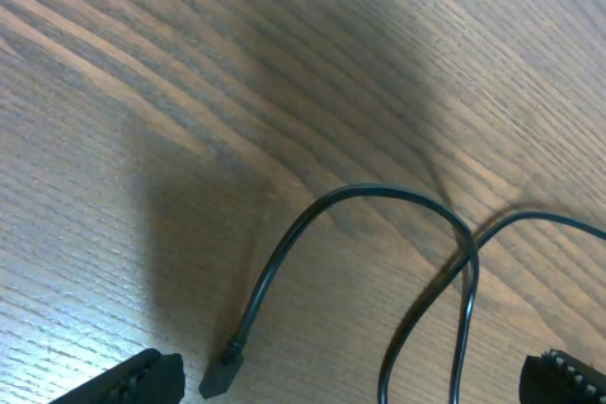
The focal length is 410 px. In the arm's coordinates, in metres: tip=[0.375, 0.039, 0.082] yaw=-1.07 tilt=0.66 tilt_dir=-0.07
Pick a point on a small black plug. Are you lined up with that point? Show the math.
Small black plug: pixel (222, 367)
Going straight down, the gripper lands at: (270, 321)
Offset right in the picture ≈ -0.019 m
Offset up in the picture ≈ -0.018 m
Picture right, in the arm's axes = (cos(yaw), sin(yaw)) = (cos(-1.07), sin(-1.07)) = (0.480, -0.877)
Picture up, in the arm's axes = (-sin(yaw), cos(yaw)) = (0.877, 0.480)
Move = offset right × picture right + offset up × picture up = -0.019 × (0.480, -0.877) + (-0.018) × (0.877, 0.480) = (-0.025, 0.008) m
Target = tip + move = (0.375, 0.039) + (-0.025, 0.008) = (0.350, 0.047) m
Length of the move = √((-0.025)² + 0.008²) = 0.026 m
Lined up (within 0.02 m)? 0.026 ≥ 0.02, so no
